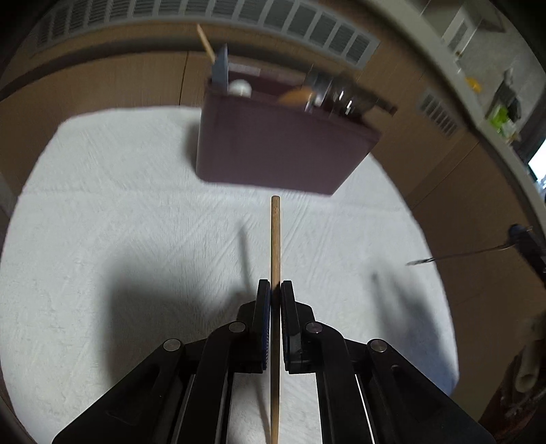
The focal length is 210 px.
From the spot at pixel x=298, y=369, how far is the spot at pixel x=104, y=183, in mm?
236 mm
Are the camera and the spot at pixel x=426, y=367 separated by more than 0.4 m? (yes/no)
no
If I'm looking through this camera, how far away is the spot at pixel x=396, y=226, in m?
0.297 m
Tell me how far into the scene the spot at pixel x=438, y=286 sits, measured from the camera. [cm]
26.0 cm
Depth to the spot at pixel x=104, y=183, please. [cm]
16.5 cm
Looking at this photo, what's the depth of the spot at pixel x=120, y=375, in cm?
9.3 cm
